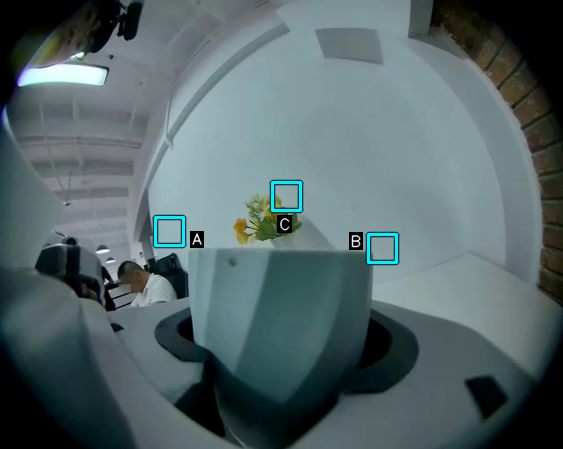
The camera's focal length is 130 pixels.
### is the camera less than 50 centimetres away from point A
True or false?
False.

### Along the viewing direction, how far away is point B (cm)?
~32.3 centimetres.

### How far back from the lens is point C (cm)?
~43.8 centimetres.

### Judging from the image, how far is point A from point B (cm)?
~138.8 centimetres.

